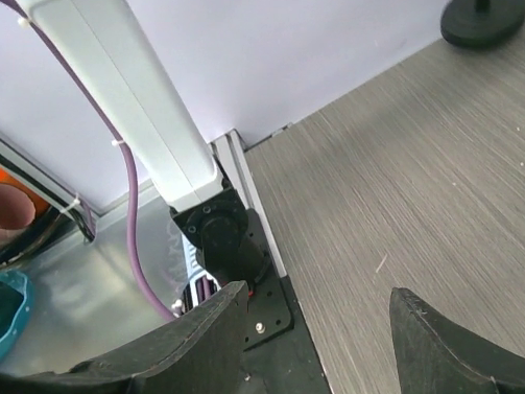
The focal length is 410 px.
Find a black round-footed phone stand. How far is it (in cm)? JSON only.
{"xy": [475, 22], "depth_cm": 55.4}
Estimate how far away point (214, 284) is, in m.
0.52
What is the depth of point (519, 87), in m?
0.51
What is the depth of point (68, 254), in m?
0.69
